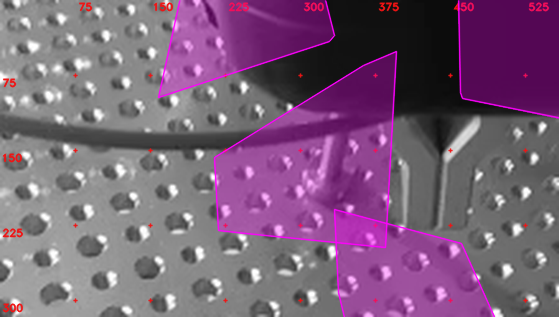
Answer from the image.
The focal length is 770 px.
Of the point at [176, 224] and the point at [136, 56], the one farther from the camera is the point at [136, 56].
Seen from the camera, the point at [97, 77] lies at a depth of 31 cm.
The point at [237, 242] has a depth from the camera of 27 cm.
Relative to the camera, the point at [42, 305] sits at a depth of 24 cm.
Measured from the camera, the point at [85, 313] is 24 cm away.
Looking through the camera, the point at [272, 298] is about 25 cm away.
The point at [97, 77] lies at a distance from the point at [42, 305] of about 10 cm.
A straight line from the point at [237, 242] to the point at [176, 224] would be 2 cm long.
